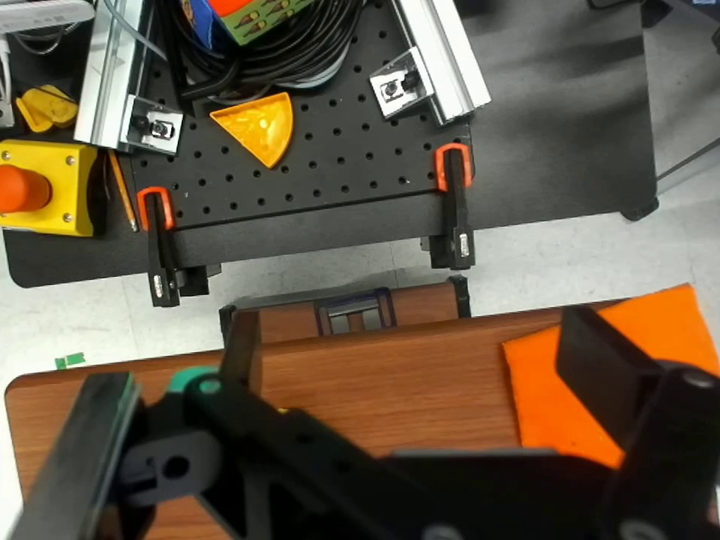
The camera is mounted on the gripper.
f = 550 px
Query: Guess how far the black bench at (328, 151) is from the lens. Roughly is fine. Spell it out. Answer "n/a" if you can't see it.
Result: Four hundred eighty-two millimetres
